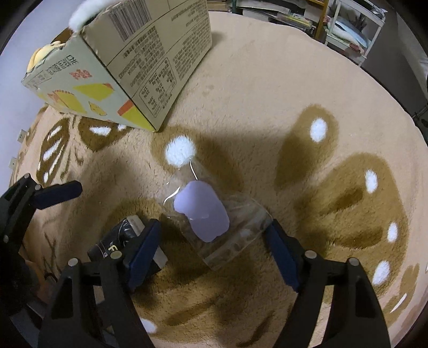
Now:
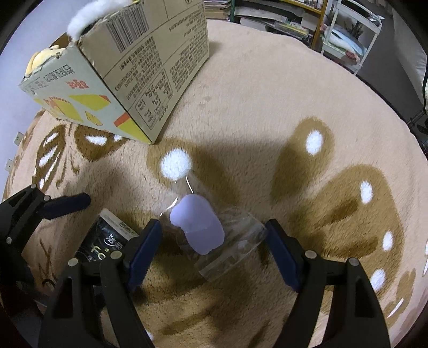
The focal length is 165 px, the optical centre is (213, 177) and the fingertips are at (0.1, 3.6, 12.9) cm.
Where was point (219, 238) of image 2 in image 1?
[224, 225]
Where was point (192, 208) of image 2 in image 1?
[196, 194]
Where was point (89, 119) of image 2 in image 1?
[93, 110]
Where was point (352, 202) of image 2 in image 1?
[358, 191]
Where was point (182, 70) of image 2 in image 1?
[185, 59]
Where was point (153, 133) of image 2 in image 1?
[157, 121]
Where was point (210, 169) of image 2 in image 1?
[214, 156]
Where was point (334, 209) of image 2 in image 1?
[339, 197]
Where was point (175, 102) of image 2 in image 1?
[178, 90]
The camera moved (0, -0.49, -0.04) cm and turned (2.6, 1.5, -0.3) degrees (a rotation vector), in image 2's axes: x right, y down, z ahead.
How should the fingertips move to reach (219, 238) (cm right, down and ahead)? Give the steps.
Same point in image 1: (224, 225)
Lens distortion: small
Without the rotation = (224, 225) rotated by (-2.6, -1.5, 0.3) degrees = (220, 233)
Disparity in y = 233 - 238 = -5 px, too small to triangulate
Estimated depth ≈ 10.5 cm
Right of the camera ≈ 0.4 cm
Down from the camera ≈ 4.1 cm
From the fingertips = (right, down, depth) - fingertips = (0.4, 4.1, 10.5) - (0.1, 3.6, 12.9) = (0.3, 0.5, -2.4) cm
Between the fingers? yes
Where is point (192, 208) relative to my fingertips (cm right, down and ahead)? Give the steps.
Same point in image 1: (196, 194)
Lens distortion: small
Without the rotation = (196, 194) rotated by (-2.6, -1.5, 0.3) degrees = (191, 202)
Disparity in y = 202 - 208 = -6 px, too small to triangulate
Estimated depth ≈ 11.2 cm
Right of the camera = (x - centre x) × depth / focal length = (192 - 213) × 11.2 / 165 = -1.4 cm
Down from the camera = (y - centre y) × depth / focal length = (208 - 177) × 11.2 / 165 = 2.1 cm
From the fingertips = (right, down, depth) - fingertips = (-1.4, 2.1, 11.2) - (0.1, 3.6, 12.9) = (-1.5, -1.5, -1.7) cm
Between the fingers? no
